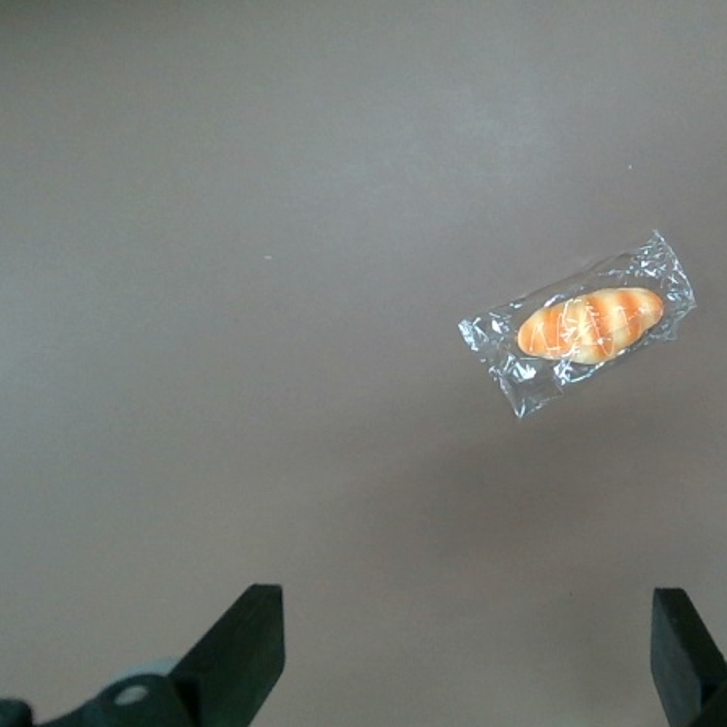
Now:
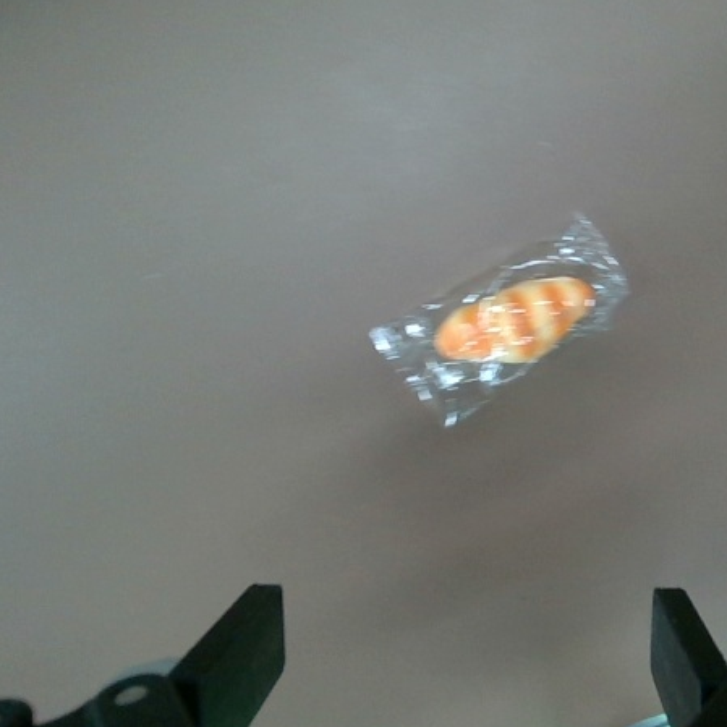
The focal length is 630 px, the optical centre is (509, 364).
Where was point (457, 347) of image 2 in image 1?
[536, 343]
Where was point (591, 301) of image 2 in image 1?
[661, 312]
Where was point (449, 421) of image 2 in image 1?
[519, 413]
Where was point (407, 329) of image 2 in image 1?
[492, 324]
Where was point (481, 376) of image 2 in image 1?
[556, 373]
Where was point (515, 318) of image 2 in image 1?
[592, 320]
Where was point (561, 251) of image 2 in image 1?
[636, 264]
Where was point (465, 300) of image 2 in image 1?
[547, 301]
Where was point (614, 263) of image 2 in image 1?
[683, 278]
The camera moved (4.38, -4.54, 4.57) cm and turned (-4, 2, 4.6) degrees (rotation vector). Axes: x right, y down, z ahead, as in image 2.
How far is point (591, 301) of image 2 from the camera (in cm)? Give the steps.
Match in image 1: (661, 312)
Lens distortion: small
Without the rotation = (661, 312) rotated by (4, -2, -4.6) degrees = (633, 257)
Parallax in y = 257 − 301 = -44 px
Pixels from centre = 257 − 364 = -107 px
Depth = (focal length × move down − pixels from centre × move ahead) / parallax = (630 × (-4.54) − (-107) × 4.57) / (-44) = (-2860.2 − (-488.99)) / (-44) = -2371.21 / (-44) = 53.9 cm
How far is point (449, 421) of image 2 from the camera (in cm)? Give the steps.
Match in image 1: (519, 413)
Lens distortion: small
Without the rotation = (519, 413) rotated by (4, -2, -4.6) degrees = (499, 369)
Parallax in y = 369 − 421 = -52 px
Pixels from centre = 369 − 364 = 5 px
Depth = (focal length × move down − pixels from centre × move ahead) / parallax = (630 × (-4.54) − 5 × 4.57) / (-52) = (-2860.2 − 22.85) / (-52) = -2883.05 / (-52) = 55.4 cm
